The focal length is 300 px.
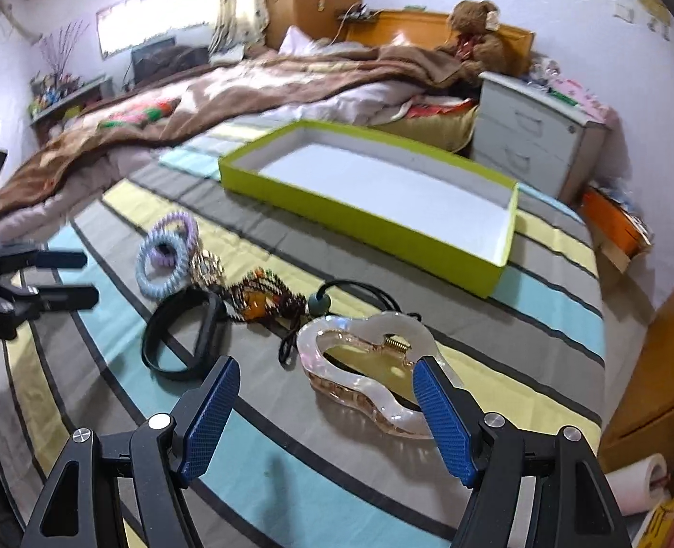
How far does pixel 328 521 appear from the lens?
0.343 feet

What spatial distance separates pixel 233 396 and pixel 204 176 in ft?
0.96

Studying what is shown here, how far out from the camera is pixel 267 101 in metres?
0.69

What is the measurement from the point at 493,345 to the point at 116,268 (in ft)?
1.02

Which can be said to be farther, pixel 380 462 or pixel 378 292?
pixel 378 292

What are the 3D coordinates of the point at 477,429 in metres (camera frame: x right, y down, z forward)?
(0.040, 0.043, 0.068)

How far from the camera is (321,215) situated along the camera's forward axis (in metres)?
0.24

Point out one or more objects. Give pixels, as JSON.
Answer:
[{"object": "smooth cardboard box", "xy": [374, 213]}]

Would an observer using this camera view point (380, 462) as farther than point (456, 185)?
No

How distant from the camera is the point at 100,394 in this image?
13.8cm

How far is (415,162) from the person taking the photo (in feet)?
1.02

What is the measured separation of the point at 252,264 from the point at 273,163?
16.4 cm

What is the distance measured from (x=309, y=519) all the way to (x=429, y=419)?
8.1 centimetres

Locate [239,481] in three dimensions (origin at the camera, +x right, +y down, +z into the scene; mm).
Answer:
(-48, 105, 117)

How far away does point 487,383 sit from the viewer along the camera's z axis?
0.15 metres

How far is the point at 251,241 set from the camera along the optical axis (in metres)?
0.23

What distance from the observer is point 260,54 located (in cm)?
159.2

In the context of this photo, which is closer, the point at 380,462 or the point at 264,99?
the point at 380,462
